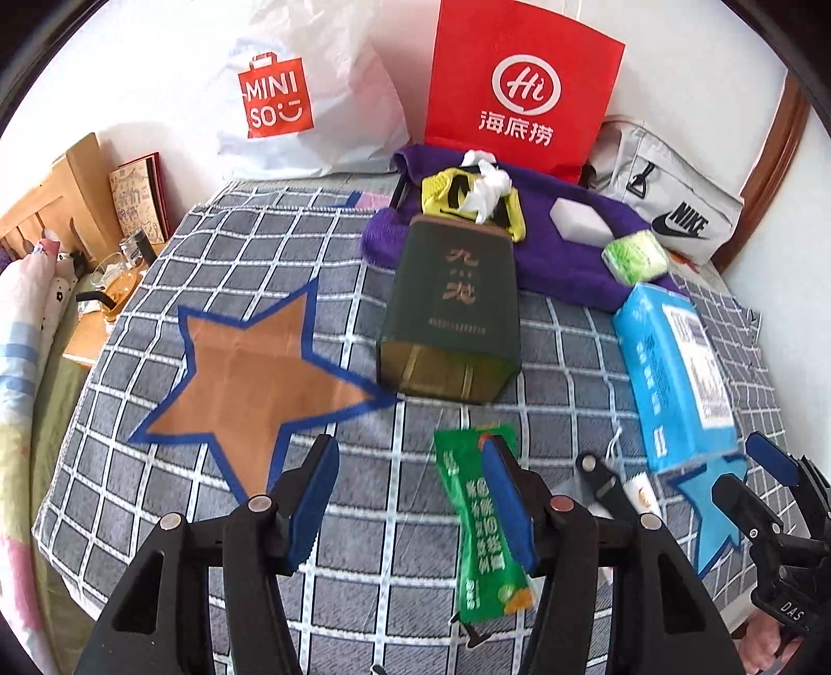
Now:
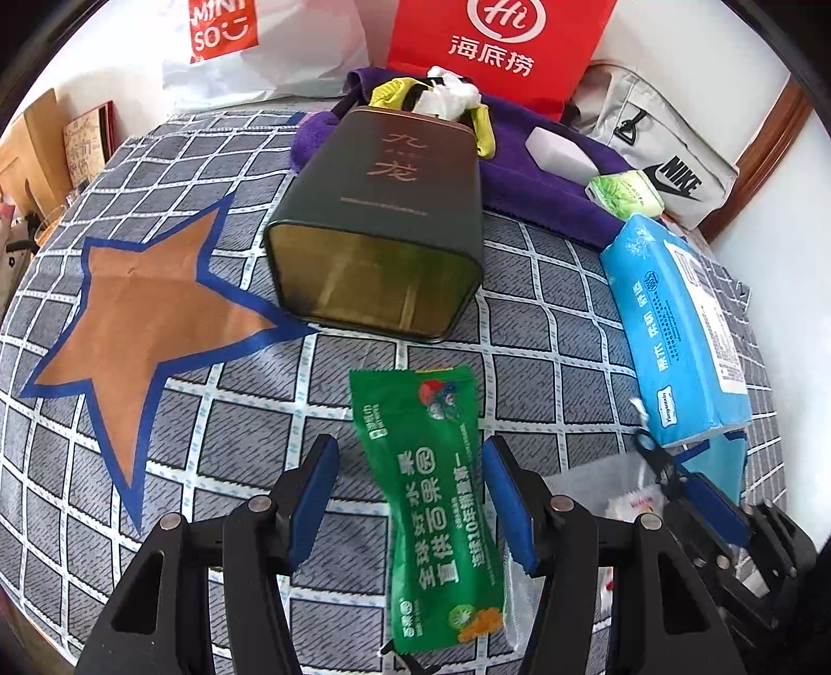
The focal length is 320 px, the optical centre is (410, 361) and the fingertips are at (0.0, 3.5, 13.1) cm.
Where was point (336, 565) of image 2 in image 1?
[424, 559]
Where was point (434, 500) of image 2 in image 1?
[489, 513]
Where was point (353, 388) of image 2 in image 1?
[435, 442]
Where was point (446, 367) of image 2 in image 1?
[495, 424]
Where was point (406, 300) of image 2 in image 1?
[465, 377]
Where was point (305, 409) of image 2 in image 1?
[400, 455]
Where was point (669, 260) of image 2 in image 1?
[664, 324]
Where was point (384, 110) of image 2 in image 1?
[440, 218]
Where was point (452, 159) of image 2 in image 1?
[498, 272]
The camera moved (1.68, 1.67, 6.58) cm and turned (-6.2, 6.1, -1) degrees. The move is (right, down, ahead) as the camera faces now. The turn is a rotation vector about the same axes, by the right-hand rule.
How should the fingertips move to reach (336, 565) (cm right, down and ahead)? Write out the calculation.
Match in image 1: (424, 559)
Lens distortion: too large to triangulate
Depth by eye ≈ 10.2 cm
Right of the camera ≈ -2.8 cm
Down from the camera ≈ 7.8 cm
Offset = (right, down, depth) − fingertips = (-2.8, 7.8, 10.2) − (0.0, 3.5, 13.1) = (-2.8, 4.3, -2.9) cm
Between the fingers? no
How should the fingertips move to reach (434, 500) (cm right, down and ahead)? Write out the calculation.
Match in image 1: (489, 513)
Lens distortion: too large to triangulate
Depth by eye ≈ 11.6 cm
Right of the camera ≈ 0.9 cm
Down from the camera ≈ 5.4 cm
Offset = (right, down, depth) − fingertips = (0.9, 5.4, 11.6) − (0.0, 3.5, 13.1) = (0.9, 1.9, -1.5) cm
Between the fingers? maybe
